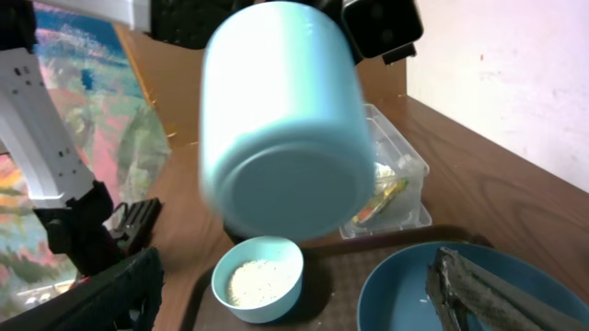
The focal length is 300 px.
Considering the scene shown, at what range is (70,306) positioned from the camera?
0.061 meters

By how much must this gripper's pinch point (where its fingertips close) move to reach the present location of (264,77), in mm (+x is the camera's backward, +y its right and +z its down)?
(-7, -9, -64)

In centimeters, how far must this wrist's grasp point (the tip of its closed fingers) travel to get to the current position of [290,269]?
32.9

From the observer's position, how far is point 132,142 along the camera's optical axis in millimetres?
1020

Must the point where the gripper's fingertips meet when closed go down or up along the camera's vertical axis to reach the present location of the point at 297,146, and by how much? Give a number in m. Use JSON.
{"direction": "up", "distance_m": 0.040}

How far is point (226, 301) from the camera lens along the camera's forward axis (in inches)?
15.10

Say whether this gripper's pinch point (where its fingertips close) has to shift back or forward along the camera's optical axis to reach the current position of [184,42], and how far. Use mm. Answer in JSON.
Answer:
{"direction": "forward", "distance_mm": 164}

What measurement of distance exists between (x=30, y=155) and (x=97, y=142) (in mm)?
736

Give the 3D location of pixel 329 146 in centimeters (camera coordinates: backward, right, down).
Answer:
(-9.2, 1.2, -0.5)

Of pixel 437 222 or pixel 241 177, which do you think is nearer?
pixel 241 177

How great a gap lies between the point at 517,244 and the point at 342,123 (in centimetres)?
42.9

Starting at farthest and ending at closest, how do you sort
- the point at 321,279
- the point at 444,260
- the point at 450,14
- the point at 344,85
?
the point at 450,14 > the point at 321,279 > the point at 344,85 > the point at 444,260

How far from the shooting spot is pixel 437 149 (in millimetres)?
643

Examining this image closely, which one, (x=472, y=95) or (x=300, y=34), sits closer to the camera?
(x=300, y=34)

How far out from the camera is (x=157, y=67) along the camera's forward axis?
90.1 cm

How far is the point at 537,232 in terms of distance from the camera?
0.402 metres

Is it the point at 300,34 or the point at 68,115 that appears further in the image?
the point at 68,115

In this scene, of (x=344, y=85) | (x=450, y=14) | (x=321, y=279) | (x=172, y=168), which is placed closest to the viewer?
(x=344, y=85)

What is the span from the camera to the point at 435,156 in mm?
619

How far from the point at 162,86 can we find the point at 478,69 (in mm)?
855

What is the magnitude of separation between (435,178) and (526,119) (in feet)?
0.609

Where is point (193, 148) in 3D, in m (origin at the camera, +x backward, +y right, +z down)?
(-0.956, -0.313, -0.050)

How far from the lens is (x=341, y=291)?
1.254ft

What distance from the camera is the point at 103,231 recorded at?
18.36 inches

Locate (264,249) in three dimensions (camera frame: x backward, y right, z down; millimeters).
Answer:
(-440, -40, 126)

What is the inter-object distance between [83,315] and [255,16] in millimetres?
118

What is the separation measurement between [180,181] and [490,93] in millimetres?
733
